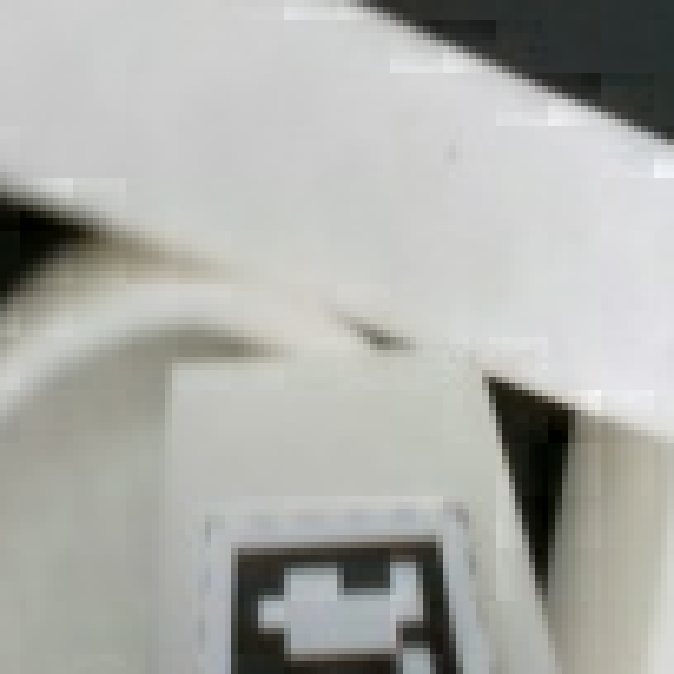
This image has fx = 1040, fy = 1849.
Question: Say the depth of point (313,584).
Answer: I'd estimate 8.6 cm.

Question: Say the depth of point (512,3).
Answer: I'd estimate 15.5 cm.

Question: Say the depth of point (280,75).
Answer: I'd estimate 12.0 cm.

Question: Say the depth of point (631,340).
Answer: I'd estimate 13.3 cm.

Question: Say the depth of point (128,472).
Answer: I'd estimate 14.1 cm.

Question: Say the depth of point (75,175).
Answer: I'd estimate 11.7 cm.

